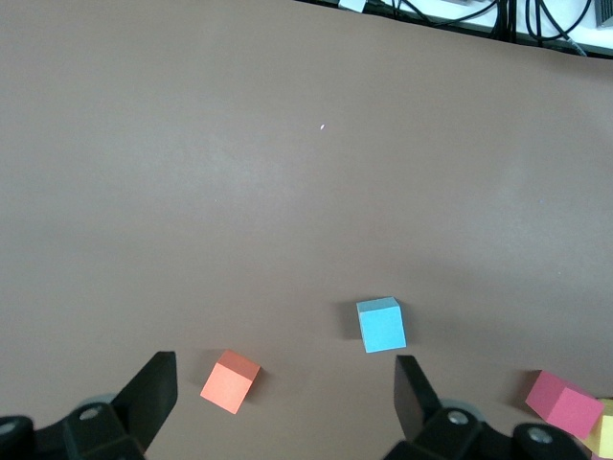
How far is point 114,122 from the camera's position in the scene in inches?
23.81

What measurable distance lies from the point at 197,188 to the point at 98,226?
18.4 cm

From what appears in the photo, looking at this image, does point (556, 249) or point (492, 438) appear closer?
point (492, 438)

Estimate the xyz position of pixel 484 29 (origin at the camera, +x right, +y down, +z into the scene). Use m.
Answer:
(0.271, -0.318, 0.571)

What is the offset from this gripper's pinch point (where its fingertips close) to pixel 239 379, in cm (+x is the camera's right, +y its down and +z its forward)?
(-9.4, 15.5, 39.2)

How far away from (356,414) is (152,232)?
17.73 inches

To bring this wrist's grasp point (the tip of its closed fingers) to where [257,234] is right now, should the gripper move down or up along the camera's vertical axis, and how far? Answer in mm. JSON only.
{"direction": "up", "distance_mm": 62}

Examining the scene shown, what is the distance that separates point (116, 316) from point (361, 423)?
0.45 m

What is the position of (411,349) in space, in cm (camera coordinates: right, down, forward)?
(16.4, 18.5, 59.5)

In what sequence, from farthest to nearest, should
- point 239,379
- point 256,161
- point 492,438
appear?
point 256,161
point 239,379
point 492,438

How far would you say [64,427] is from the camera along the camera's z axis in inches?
3.91

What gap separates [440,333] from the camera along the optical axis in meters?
0.59

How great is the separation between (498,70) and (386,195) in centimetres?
25.3

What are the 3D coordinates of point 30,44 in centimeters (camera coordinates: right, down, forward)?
(-45.9, -31.1, 60.6)

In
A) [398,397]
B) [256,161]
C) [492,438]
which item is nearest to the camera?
[492,438]

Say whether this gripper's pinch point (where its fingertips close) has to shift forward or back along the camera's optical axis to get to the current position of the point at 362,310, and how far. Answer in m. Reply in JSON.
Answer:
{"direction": "forward", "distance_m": 0.384}

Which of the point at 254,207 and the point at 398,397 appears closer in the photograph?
the point at 398,397

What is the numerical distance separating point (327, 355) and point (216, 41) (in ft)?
1.75

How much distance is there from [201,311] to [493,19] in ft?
2.15

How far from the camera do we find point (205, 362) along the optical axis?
618 millimetres

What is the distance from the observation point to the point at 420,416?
0.378 ft

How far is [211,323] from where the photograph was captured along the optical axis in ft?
2.01

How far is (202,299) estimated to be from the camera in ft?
2.01

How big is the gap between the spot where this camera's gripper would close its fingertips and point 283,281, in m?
0.44

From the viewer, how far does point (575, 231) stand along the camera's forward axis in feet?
1.87

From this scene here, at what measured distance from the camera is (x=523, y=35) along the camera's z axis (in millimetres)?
568

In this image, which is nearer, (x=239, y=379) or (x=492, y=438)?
(x=492, y=438)
